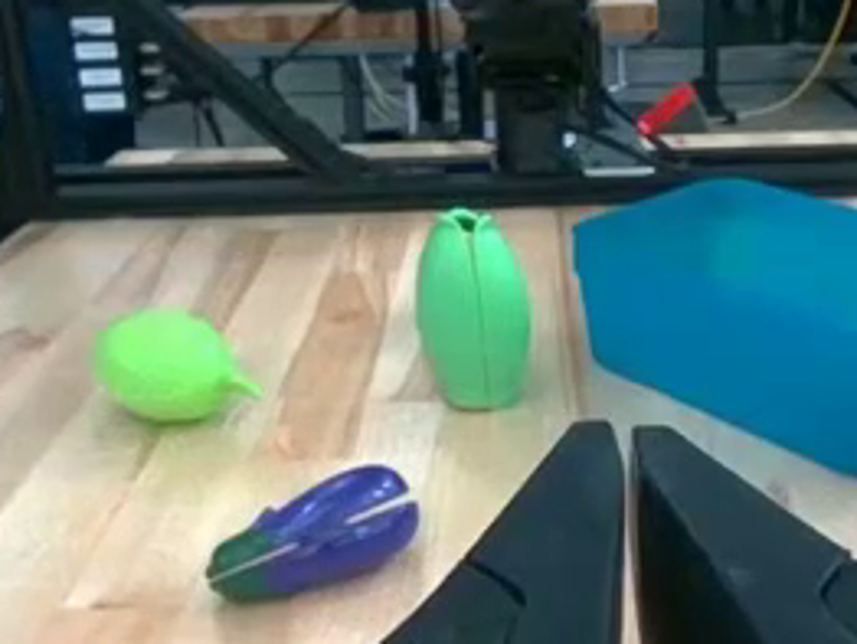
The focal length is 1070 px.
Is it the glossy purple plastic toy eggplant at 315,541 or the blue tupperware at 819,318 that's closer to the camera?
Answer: The glossy purple plastic toy eggplant
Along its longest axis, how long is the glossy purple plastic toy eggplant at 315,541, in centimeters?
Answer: Roughly 6.9 cm
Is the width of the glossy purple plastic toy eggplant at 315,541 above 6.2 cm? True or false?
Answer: False
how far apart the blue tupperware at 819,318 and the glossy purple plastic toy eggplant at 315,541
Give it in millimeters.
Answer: Roughly 209 mm
